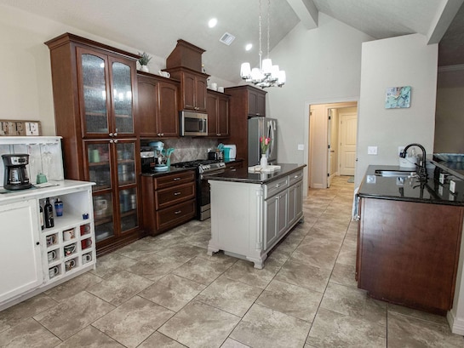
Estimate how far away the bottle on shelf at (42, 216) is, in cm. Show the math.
Edges: (40, 205), (43, 229)
True size ≈ 22.0 cm
Apparent size = √((43 - 40)² + (229 - 205)²) = 24 px
Focal length ≈ 270 px
Distance = focal length × true size / apparent size = 270 × 22.0 / 24 = 247.5 cm
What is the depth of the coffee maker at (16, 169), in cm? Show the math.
Edges: (16, 153), (16, 190)
True size ≈ 32.6 cm
Apparent size = 190 - 153 = 37 px
Distance = focal length × true size / apparent size = 270 × 32.6 / 37 = 237.9 cm
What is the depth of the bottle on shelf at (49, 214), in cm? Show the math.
Edges: (48, 197), (50, 228)
True size ≈ 28.7 cm
Apparent size = √((50 - 48)² + (228 - 197)²) = 31 px
Distance = focal length × true size / apparent size = 270 × 28.7 / 31 = 250.0 cm
